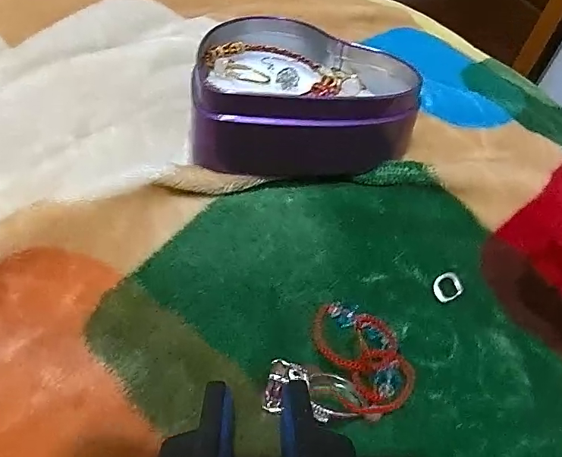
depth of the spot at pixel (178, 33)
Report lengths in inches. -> Roughly 9.9 inches from the viewpoint.
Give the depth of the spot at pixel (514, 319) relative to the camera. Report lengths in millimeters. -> 158 millimeters from the camera.
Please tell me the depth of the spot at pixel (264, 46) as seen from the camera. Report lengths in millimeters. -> It's roughly 222 millimeters from the lens.
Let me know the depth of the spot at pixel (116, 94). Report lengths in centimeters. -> Approximately 21.1 centimeters.
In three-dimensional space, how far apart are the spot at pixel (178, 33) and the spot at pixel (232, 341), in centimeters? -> I'd say 19.2 centimeters.
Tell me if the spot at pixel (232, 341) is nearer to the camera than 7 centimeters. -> No.
